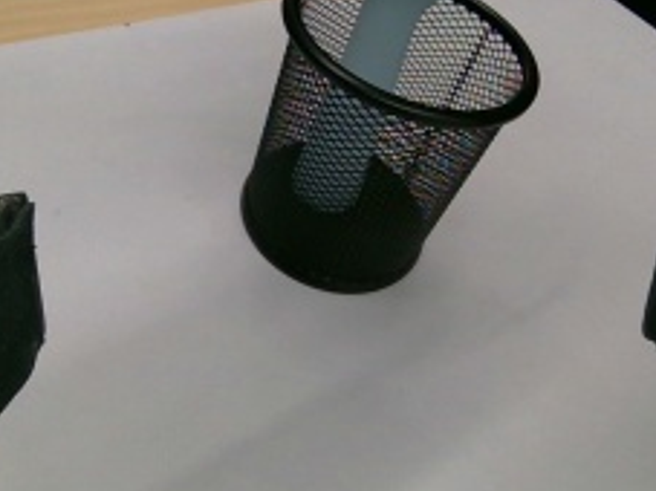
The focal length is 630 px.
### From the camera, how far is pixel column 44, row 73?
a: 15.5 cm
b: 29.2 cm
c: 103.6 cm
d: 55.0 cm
b

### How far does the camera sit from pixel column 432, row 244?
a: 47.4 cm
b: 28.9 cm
b

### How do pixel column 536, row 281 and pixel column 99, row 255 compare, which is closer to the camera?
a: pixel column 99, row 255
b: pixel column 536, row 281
a

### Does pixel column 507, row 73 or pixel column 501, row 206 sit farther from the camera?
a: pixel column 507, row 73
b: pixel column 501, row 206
b

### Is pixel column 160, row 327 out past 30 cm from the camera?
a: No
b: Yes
a

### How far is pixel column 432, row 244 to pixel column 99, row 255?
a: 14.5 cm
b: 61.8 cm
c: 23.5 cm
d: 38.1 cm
a

